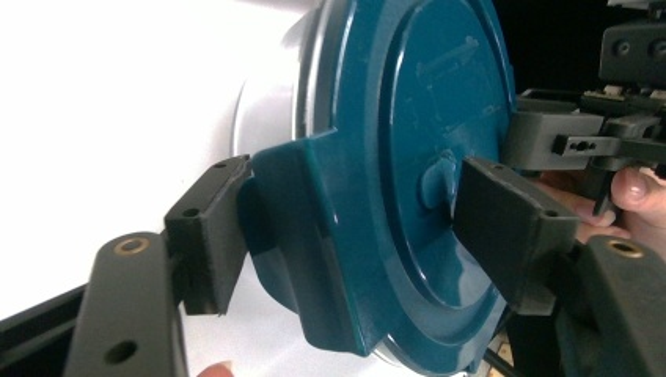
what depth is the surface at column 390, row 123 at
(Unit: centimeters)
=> The surface at column 390, row 123 sits about 8.5 centimeters away.
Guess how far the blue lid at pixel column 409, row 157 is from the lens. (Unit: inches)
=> The depth is 3.6 inches.
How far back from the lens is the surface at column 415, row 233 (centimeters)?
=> The surface at column 415, row 233 sits about 9.5 centimeters away.
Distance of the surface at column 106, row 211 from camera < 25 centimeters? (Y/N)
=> Y
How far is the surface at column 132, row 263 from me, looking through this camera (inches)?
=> Close to 2.5 inches.
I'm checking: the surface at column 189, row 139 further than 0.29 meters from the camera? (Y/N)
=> N
